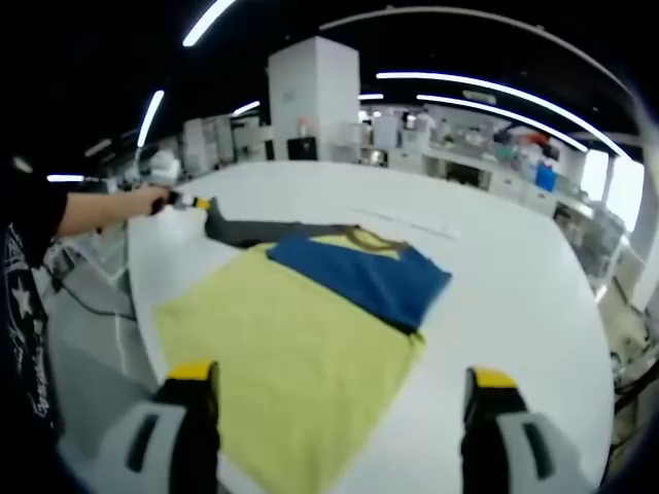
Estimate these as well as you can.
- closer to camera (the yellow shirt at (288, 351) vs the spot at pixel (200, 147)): the yellow shirt at (288, 351)
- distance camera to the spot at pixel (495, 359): 20.1 cm
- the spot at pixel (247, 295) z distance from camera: 31.3 cm
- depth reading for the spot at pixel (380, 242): 42.0 cm
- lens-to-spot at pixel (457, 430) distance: 14.4 cm
